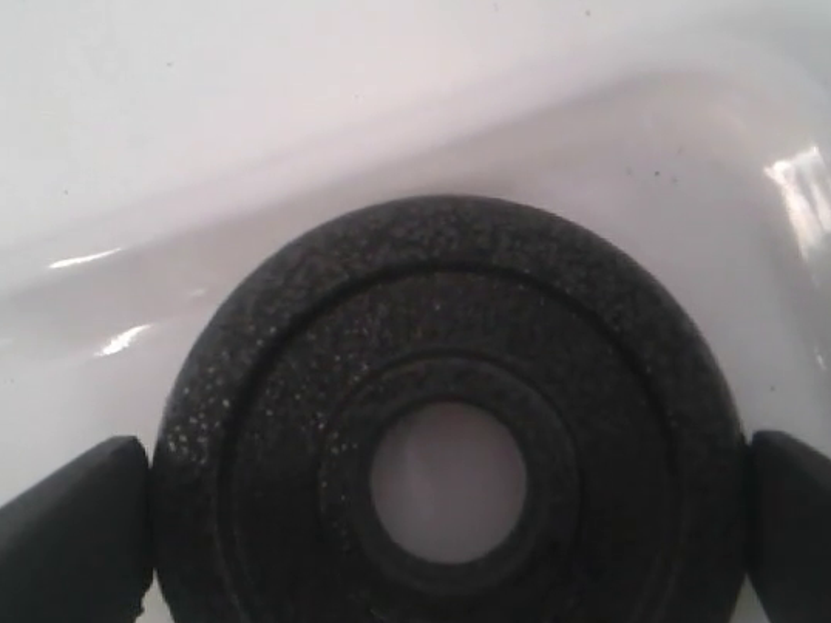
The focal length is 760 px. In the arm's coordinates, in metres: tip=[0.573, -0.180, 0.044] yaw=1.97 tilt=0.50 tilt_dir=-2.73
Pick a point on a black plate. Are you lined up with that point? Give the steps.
Black plate: at (447, 459)
Where the gripper would land: (447, 480)
Offset right in the image ≈ -0.001 m
Offset up in the image ≈ 0.004 m
Image right, in the arm's axes = (cos(yaw), sin(yaw)) = (cos(1.97), sin(1.97)) = (-0.389, 0.921)
Image up, in the arm's axes = (-sin(yaw), cos(yaw)) = (-0.921, -0.389)
Move = offset right · image right + offset up · image up = -0.001 · (-0.389, 0.921) + 0.004 · (-0.921, -0.389) = (-0.003, -0.002) m
Goal = tip + move = (0.573, -0.180) + (-0.003, -0.002) = (0.570, -0.182) m
Length of the move = √((-0.003)² + (-0.002)²) = 0.004 m
Lined up (within 0.02 m)? 0.004 < 0.02, so yes
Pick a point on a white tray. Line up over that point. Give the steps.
White tray: at (671, 152)
Where the gripper would land: (447, 480)
Offset right in the image ≈ 0.041 m
Offset up in the image ≈ 0.059 m
Image right, in the arm's axes = (cos(yaw), sin(yaw)) = (cos(1.97), sin(1.97)) = (-0.389, 0.921)
Image up, in the arm's axes = (-sin(yaw), cos(yaw)) = (-0.921, -0.389)
Move = offset right · image right + offset up · image up = 0.041 · (-0.389, 0.921) + 0.059 · (-0.921, -0.389) = (-0.070, 0.015) m
Goal = tip + move = (0.573, -0.180) + (-0.070, 0.015) = (0.503, -0.165) m
Length of the move = √((-0.070)² + 0.015²) = 0.072 m
Already lined up (within 0.02 m)? 0.072 ≥ 0.02, so no
